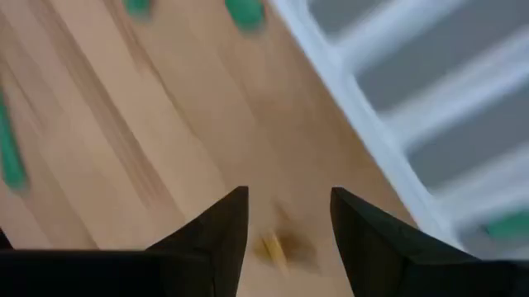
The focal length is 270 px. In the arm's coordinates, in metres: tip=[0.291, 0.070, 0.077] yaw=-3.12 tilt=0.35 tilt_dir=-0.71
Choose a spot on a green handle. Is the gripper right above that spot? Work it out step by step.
Green handle: pixel (13, 170)
Spot straight below the gripper: (313, 161)
Gap right in the picture ≈ -0.276 m
Gap up in the picture ≈ -0.019 m
Picture right, in the arm's axes = (cos(yaw), sin(yaw)) = (cos(-3.12), sin(-3.12)) = (-1.000, -0.022)
Picture up, in the arm's axes = (-sin(yaw), cos(yaw)) = (0.022, -1.000)
Move = gap right · picture right + gap up · picture up = -0.276 · (-1.000, -0.022) + (-0.019) · (0.022, -1.000) = (0.276, 0.025) m
New position = tip + move = (0.291, 0.070) + (0.276, 0.025) = (0.567, 0.095) m
Distance to move = √(0.276² + 0.025²) = 0.277 m
Lined up (within 0.02 m)? 0.277 ≥ 0.02, so no
